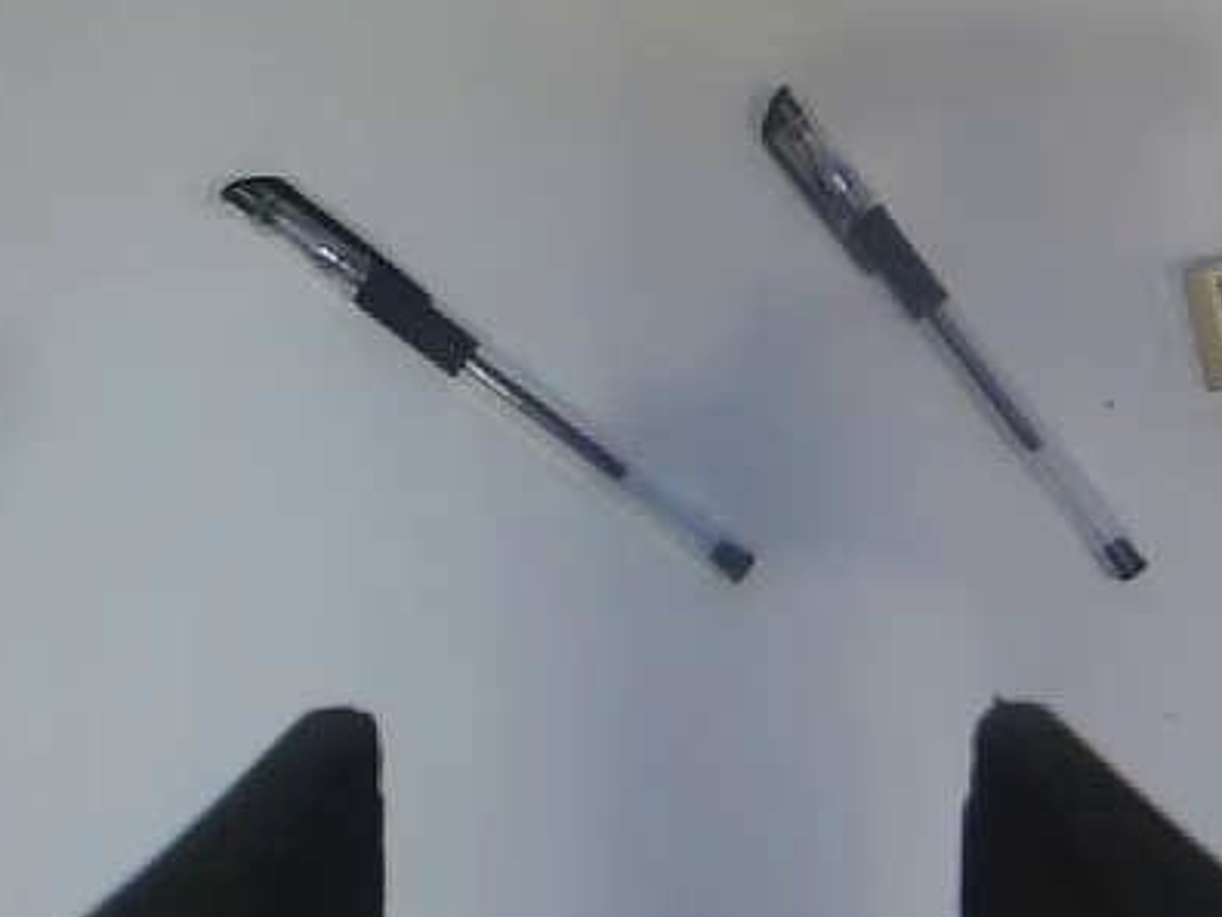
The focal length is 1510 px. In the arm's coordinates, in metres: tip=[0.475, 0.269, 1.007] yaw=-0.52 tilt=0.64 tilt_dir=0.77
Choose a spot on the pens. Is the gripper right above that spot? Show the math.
Pens: at (482, 372)
Going straight down, the gripper lands at: (450, 797)
Gap right in the picture: about 0.004 m
Gap up in the picture: about 0.097 m
Picture right, in the arm's axes = (cos(yaw), sin(yaw)) = (cos(-0.52), sin(-0.52)) = (0.868, -0.497)
Picture up, in the arm's axes = (-sin(yaw), cos(yaw)) = (0.497, 0.868)
Move = gap right * picture right + gap up * picture up = 0.004 * (0.868, -0.497) + 0.097 * (0.497, 0.868) = (0.052, 0.082) m
Target = tip + move = (0.475, 0.269) + (0.052, 0.082) = (0.527, 0.351) m
Length of the move = sqrt(0.052^2 + 0.082^2) = 0.097 m
Lined up (within 0.02 m)? 0.097 >= 0.02, so no
